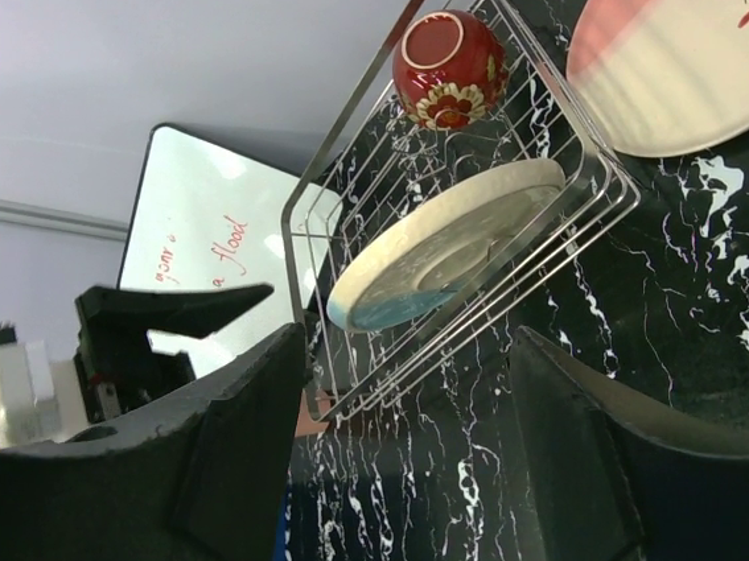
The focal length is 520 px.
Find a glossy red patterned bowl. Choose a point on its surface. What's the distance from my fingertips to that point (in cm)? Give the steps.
Where the fingertips would meet: pixel (401, 335), depth ≈ 14.9 cm
Glossy red patterned bowl: pixel (448, 70), depth ≈ 46.1 cm
Ahead = object depth − fingertip depth = 46.1 − 14.9 = 31.2 cm
Right of the fingertips ≈ 3.8 cm
Down from the fingertips ≈ -19.6 cm
Total distance = √(ahead² + right² + down²) = √(31.2² + 3.8² + (-19.6)²) = 37.0 cm
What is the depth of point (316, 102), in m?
0.73
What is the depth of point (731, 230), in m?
0.34
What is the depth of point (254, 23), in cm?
60.5
